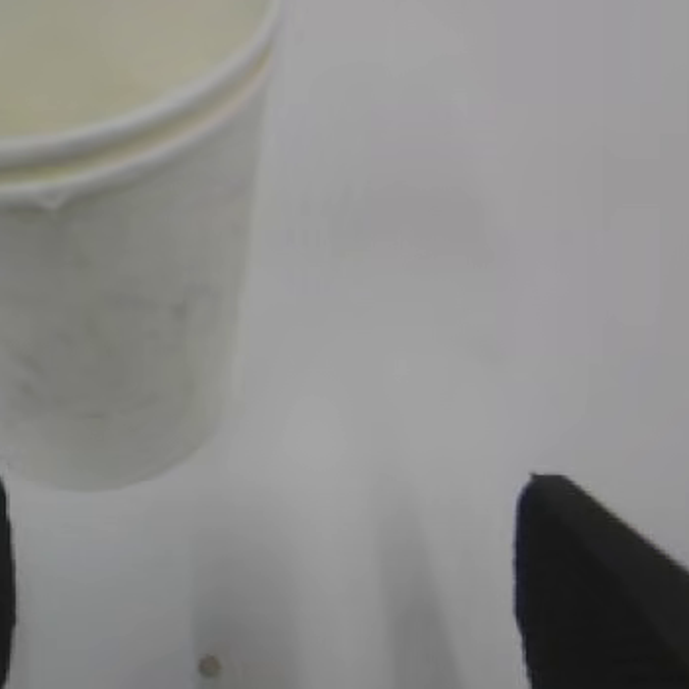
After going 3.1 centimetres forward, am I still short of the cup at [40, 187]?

no

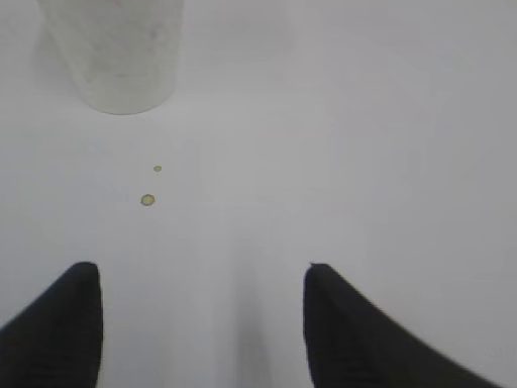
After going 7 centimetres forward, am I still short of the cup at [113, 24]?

yes

